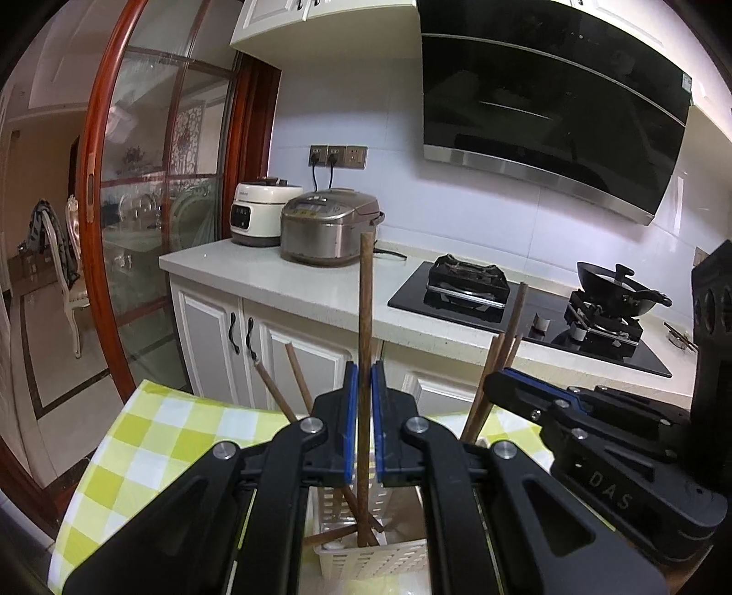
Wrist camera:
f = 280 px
Prompt: Can you tell how far point (x=533, y=496) is from the camera? A rough figure will do. Tell me briefly.
Response: That's 5 centimeters.

Prompt: What's the camera depth reading for the black gas hob seen at (x=471, y=286)? A rough figure will do. Tell me briefly.
Response: That's 68 centimeters.

Prompt: what depth is point (x=524, y=362) at
A rough figure will do. Tell me briefly.
Response: Its depth is about 45 centimeters.

Prompt: Please compute the straight-line distance between the black gas hob seen at (x=471, y=286) and the white counter seen at (x=293, y=279). A rough figure will do. Tell me briefly.
Response: Somewhere around 45 centimeters.

Prompt: what depth is the range hood seen at (x=549, y=114) at
A rough figure will do. Tell me briefly.
Response: It's roughly 56 centimeters from the lens.

Prompt: So how far away from us is the white counter seen at (x=293, y=279) in this picture? A rough figure will do. Tell me briefly.
Response: Its depth is about 68 centimeters.

